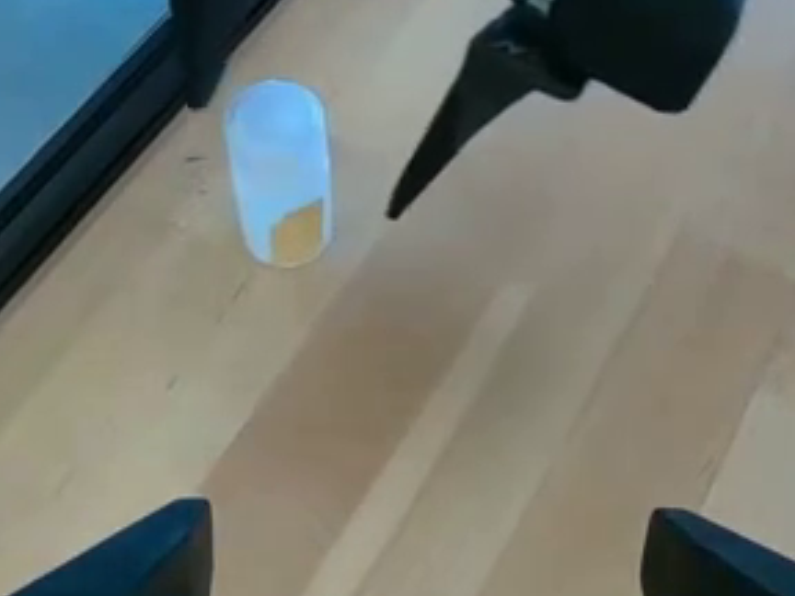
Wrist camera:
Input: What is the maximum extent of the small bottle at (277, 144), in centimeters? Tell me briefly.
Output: It comes to about 6.6 cm.
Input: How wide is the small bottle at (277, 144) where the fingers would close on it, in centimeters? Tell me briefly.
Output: The small bottle at (277, 144): about 3.1 cm.
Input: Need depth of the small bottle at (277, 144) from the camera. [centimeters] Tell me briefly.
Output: Roughly 27.4 cm from the viewpoint.
